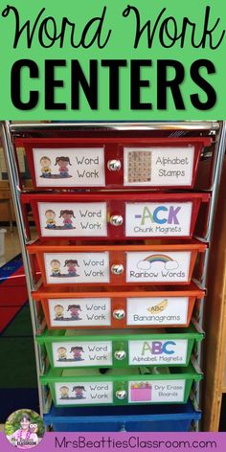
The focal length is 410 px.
**Question:** Give me the depth of the green plastic drawer at <119, 347>.
A. 40.5 cm B. 129.9 cm C. 232.8 cm D. 72.5 cm
**Answer:** D

**Question:** Which of these two is further from the camera: the blue plastic drawer at <123, 418>, the white label card at <69, 167>?
A. the blue plastic drawer B. the white label card
**Answer:** A

**Question:** Need depth of the red plastic drawer at <114, 161> from the camera.
A. 62.0 cm B. 33.2 cm
**Answer:** A

**Question:** Need depth of the spot at pixel <92, 275> from the camera.
A. 68.2 cm B. 109.0 cm
**Answer:** A

**Question:** does the spot at pixel <36, 294> sit further than 100 cm away from the lens
A. Yes B. No
**Answer:** B

